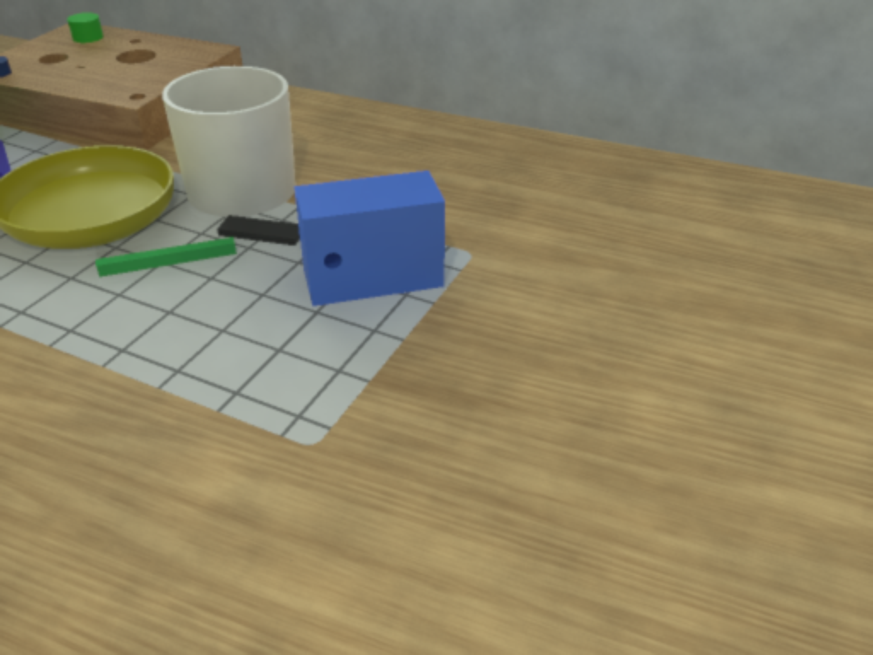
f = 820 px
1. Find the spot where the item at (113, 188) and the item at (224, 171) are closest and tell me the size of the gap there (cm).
about 0.7 cm
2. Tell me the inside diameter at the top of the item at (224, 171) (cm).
about 9.1 cm
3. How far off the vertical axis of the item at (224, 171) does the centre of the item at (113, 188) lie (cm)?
about 12.5 cm
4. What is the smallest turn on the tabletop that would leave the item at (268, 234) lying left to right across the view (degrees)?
about 13°
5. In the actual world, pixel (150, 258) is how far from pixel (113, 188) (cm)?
about 13.2 cm
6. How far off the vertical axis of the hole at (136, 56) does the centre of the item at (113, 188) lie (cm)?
about 24.2 cm
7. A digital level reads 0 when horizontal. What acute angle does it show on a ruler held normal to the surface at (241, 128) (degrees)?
about 1°
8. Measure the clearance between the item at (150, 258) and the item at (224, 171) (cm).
about 4.7 cm
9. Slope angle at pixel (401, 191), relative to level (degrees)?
about 0°
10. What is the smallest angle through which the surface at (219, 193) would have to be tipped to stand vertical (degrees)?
about 2°
